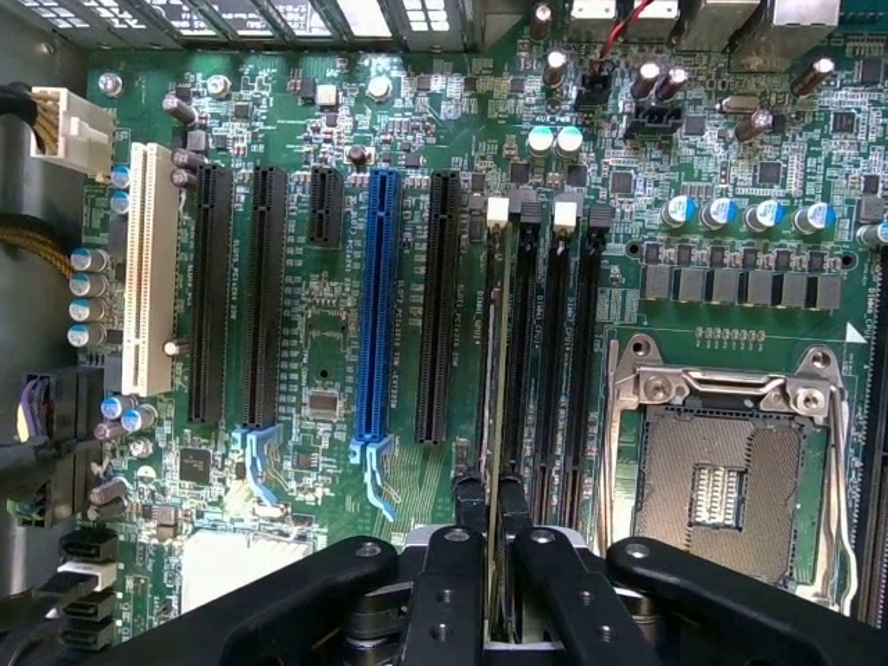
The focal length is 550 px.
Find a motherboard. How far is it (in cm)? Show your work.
Position in the image: (504, 260)
Edge pixels: (72, 340), (874, 311)
Span in the image = √((874 - 72)² + (340 - 311)²) = 803 px
Physical span ≈ 26.9 cm
Depth = focal length × physical span / span in the image = 550 × 26.9 / 803 = 18.4 cm
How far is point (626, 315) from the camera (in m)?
0.179
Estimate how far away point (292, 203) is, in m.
0.191
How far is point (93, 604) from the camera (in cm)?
19.8
